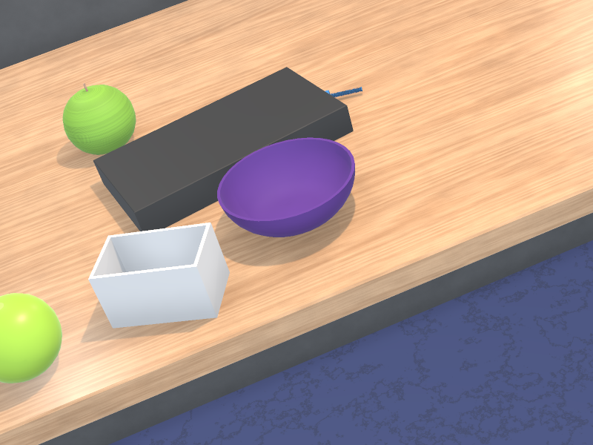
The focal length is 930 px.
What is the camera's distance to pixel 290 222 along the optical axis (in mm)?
823

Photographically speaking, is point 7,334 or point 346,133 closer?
point 7,334

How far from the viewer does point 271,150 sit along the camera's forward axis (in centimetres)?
92.8

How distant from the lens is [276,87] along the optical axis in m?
1.051

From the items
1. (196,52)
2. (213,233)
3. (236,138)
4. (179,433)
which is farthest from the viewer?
(179,433)

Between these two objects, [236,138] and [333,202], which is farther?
[236,138]

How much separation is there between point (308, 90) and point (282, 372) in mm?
963

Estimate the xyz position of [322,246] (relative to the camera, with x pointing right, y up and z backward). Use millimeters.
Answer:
(24, -22, -848)

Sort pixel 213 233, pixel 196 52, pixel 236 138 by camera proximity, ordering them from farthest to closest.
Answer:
pixel 196 52 → pixel 236 138 → pixel 213 233

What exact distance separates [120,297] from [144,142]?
269 mm

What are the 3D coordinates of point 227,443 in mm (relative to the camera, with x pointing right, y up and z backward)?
(-132, -420, -1760)

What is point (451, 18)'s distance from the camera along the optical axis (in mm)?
1154

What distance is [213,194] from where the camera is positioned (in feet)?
3.107

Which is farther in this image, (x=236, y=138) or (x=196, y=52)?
(x=196, y=52)

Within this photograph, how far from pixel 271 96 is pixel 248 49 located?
0.218 m

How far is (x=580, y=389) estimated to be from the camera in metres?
1.654

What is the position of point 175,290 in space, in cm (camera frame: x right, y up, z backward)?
(-10.3, -5.8, -79.1)

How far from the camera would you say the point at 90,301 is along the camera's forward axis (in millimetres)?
870

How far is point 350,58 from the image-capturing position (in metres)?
1.136

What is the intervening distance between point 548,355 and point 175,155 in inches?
39.91

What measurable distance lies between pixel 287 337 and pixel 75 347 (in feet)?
0.620

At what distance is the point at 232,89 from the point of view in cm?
115.0

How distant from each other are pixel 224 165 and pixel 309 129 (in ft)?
0.325
